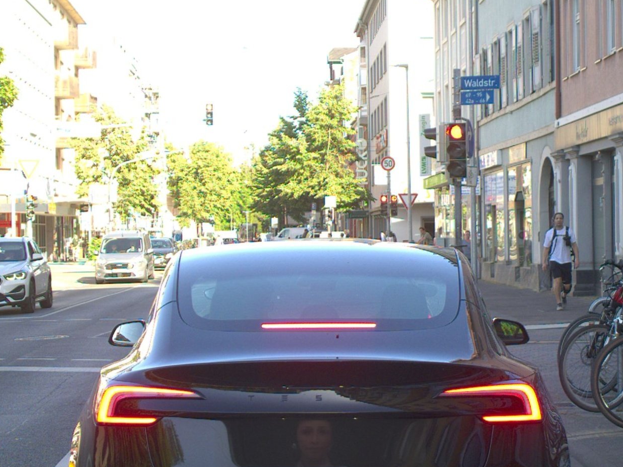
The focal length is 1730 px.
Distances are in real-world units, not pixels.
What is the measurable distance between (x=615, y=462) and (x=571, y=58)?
30107 millimetres

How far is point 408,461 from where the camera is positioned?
18.8 feet

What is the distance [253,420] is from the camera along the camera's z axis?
5.66 metres

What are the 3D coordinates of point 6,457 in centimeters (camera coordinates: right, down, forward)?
(-206, 150, 1164)

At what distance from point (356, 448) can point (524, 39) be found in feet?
141

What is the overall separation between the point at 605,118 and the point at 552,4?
26.5ft

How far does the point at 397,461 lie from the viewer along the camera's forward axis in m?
5.76

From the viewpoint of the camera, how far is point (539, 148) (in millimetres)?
44851

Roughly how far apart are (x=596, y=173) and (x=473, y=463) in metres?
32.0

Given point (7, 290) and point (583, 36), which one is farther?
point (583, 36)

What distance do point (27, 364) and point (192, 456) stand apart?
14.1m

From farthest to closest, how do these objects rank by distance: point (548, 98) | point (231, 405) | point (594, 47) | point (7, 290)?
point (548, 98)
point (594, 47)
point (7, 290)
point (231, 405)

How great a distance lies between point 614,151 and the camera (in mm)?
35172

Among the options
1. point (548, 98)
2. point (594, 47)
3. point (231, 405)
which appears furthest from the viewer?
point (548, 98)

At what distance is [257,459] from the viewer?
573 centimetres

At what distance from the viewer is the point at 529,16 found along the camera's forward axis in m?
46.8

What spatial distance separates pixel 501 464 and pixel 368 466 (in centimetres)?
46

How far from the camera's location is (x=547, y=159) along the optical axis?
43.9 meters

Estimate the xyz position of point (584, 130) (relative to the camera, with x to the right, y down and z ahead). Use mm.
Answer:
(6033, -2271, 38242)

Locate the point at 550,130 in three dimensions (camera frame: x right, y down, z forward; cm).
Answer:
(600, -255, 4333)

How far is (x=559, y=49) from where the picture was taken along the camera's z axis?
42070mm

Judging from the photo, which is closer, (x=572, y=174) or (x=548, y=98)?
(x=572, y=174)

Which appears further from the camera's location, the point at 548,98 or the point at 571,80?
the point at 548,98
